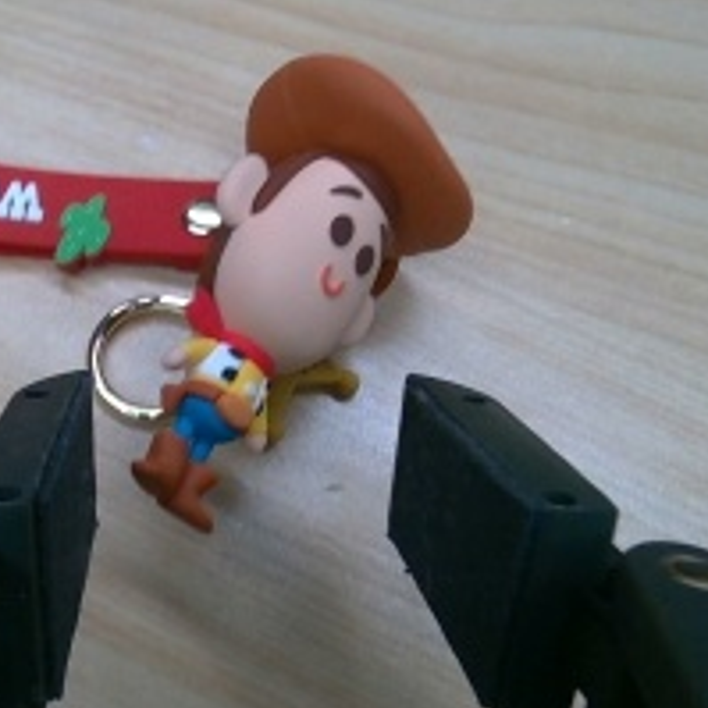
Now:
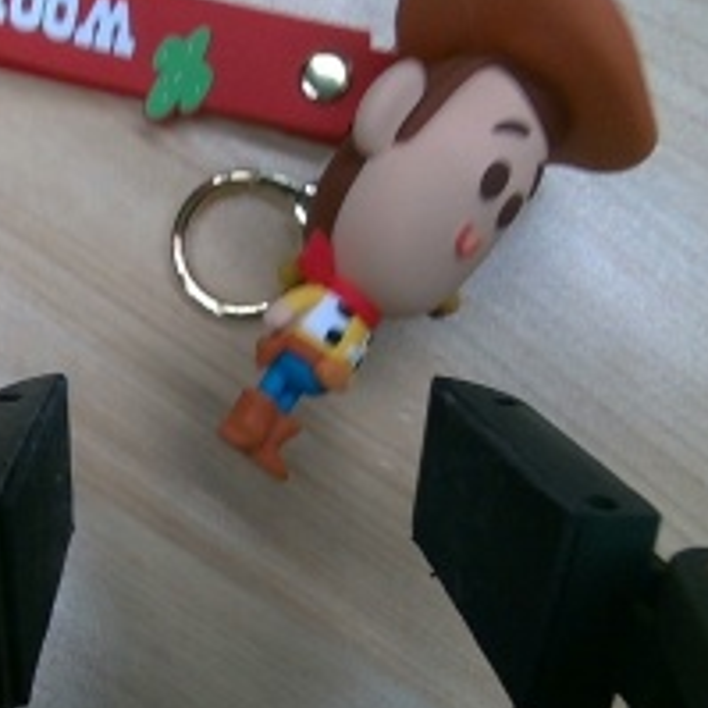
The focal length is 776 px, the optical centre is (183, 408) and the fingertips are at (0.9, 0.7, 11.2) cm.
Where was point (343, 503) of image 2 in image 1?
[285, 587]
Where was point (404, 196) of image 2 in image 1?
[267, 250]
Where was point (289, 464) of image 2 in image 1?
[215, 523]
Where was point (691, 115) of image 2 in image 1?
[515, 220]
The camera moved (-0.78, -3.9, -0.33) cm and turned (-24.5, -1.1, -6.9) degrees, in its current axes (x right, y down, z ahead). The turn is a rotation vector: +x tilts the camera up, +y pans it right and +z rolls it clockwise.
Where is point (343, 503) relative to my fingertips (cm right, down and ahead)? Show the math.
Same point in image 1: (285, 587)
Lens distortion: small
Corrected for the turn = (285, 587) rotated by (24.5, 1.1, 6.9) degrees = (297, 263)
Disparity in y = 263 - 503 = -240 px
Pixels from centre = 263 - 408 = -145 px
Depth = (focal length * move down - pixels from centre * move ahead) / disparity = (776 * (-3.9) - (-145) * (-0.33)) / (-240) = (-3026.4 - 47.85) / (-240) = -3074.25 / (-240) = 12.8 cm
Right of the camera = (x - centre x) * depth / focal length = (343 - 183) * 12.8 / 776 = 2.6 cm
Down from the camera = (y - centre y) * depth / focal length = (503 - 408) * 12.8 / 776 = 1.6 cm
From the fingertips = (right, down, depth) - fingertips = (2.6, 1.6, 12.8) - (0.9, 0.7, 11.2) = (1.7, 0.9, 1.6) cm
Between the fingers? maybe
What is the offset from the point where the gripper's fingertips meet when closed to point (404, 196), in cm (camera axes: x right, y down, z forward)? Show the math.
Same point in image 1: (267, 250)
Lens distortion: small
Corrected for the turn = (267, 250) rotated by (24.5, 1.1, 6.9) degrees = (347, -140)
Disparity in y = -140 - 196 = -336 px
Pixels from centre = -140 - 408 = -548 px
Depth = (focal length * move down - pixels from centre * move ahead) / disparity = (776 * (-3.9) - (-548) * (-0.33)) / (-336) = (-3026.4 - 180.84) / (-336) = -3207.24 / (-336) = 9.5 cm
Right of the camera = (x - centre x) * depth / focal length = (404 - 183) * 9.5 / 776 = 2.7 cm
Down from the camera = (y - centre y) * depth / focal length = (196 - 408) * 9.5 / 776 = -2.6 cm
From the fingertips = (right, down, depth) - fingertips = (2.7, -2.6, 9.5) - (0.9, 0.7, 11.2) = (1.8, -3.3, -1.7) cm
Between the fingers? no
